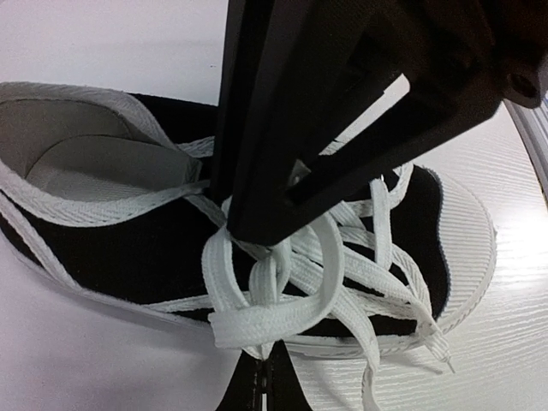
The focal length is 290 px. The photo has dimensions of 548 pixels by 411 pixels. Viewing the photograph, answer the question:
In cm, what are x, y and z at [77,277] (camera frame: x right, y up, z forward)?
(-6.0, -2.5, 7.8)

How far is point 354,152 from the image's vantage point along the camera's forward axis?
70mm

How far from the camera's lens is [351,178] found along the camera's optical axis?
0.069m

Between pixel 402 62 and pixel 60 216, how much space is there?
0.098m

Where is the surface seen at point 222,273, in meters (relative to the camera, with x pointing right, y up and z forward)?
(-0.011, -0.019, 0.073)

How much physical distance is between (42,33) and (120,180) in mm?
267

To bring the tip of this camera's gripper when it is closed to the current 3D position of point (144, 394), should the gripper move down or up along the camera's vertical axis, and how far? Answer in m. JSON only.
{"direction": "down", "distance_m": 0.036}

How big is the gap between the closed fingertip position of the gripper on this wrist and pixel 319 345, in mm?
26

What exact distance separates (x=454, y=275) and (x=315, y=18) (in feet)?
0.554

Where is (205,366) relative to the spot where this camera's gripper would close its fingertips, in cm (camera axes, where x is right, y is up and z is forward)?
(-2.7, -2.2, 2.3)

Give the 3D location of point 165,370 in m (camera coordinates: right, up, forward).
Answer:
(-0.046, -0.078, 0.113)

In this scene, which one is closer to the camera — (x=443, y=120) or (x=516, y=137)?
(x=443, y=120)

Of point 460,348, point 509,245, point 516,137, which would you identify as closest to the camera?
point 460,348

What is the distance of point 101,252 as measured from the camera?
7.9 cm

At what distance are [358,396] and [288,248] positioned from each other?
0.312ft

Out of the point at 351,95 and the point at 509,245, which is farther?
the point at 509,245

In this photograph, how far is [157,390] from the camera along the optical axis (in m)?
0.108

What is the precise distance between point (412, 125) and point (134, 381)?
148mm

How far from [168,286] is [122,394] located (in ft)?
0.249

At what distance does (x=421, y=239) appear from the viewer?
0.383ft

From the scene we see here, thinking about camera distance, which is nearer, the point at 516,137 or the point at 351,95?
the point at 351,95

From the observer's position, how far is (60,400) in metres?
0.096

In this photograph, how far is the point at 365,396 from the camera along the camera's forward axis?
0.369ft

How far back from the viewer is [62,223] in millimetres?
69

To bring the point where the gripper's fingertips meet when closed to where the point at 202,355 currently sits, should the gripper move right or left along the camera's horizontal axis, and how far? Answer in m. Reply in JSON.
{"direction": "left", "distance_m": 0.028}

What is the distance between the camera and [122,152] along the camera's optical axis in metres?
0.108

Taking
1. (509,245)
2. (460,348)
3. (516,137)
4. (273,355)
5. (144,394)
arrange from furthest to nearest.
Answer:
(516,137)
(509,245)
(460,348)
(144,394)
(273,355)
